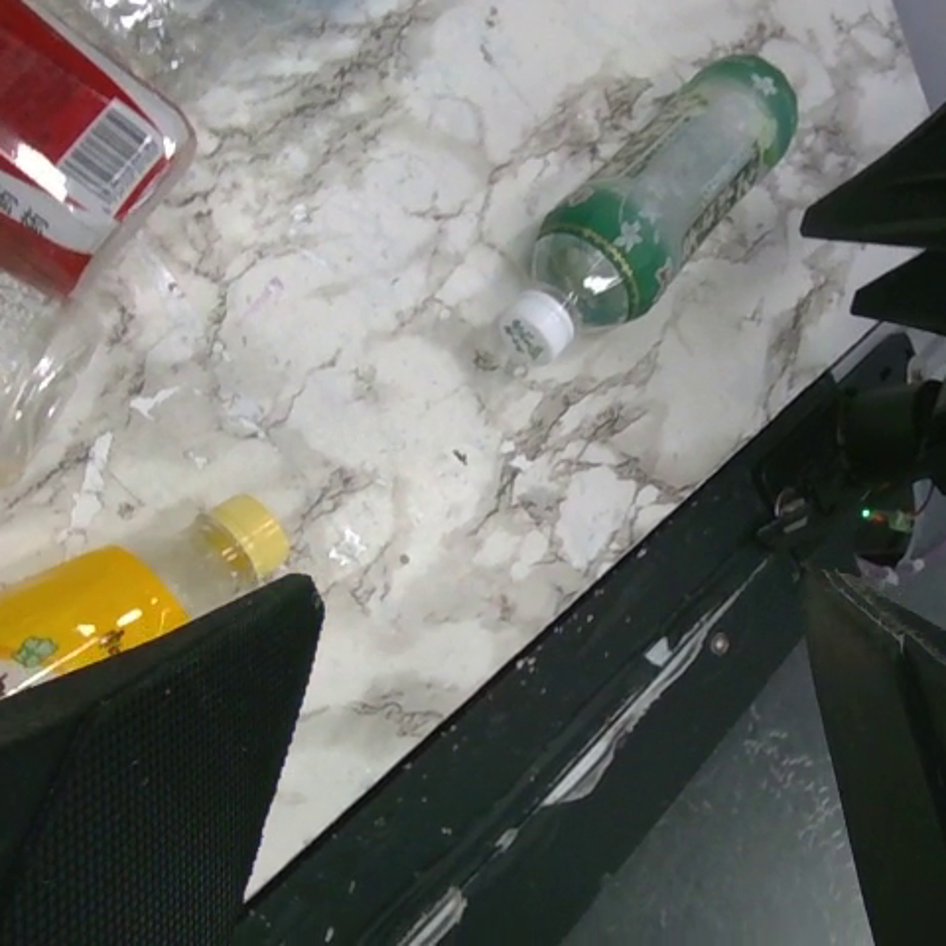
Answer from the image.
In the OpenGL convention, where the camera looks down the negative z axis, which object has a z value nearer to zero, the green bottle @ (619, 237) or the yellow bottle @ (121, 596)? The yellow bottle.
First claim: the green bottle @ (619, 237) is nearer the camera than the yellow bottle @ (121, 596). Second claim: the yellow bottle @ (121, 596) is nearer the camera than the green bottle @ (619, 237). Which is false, the first claim or the second claim? The first claim.
Which way, right or left, should the green bottle @ (619, 237) be pushed, as seen from the camera, to bring it to the middle of the picture? Left.
In a mirror-image copy of this picture, where would the yellow bottle @ (121, 596) be relative to the marble: left or right? Right.
After rotating the image 180 degrees, would the yellow bottle @ (121, 596) be shown higher than the marble? Yes.
If the green bottle @ (619, 237) slid sideways at a constant speed, which way, left or right, would get it out of the photo later? Left.
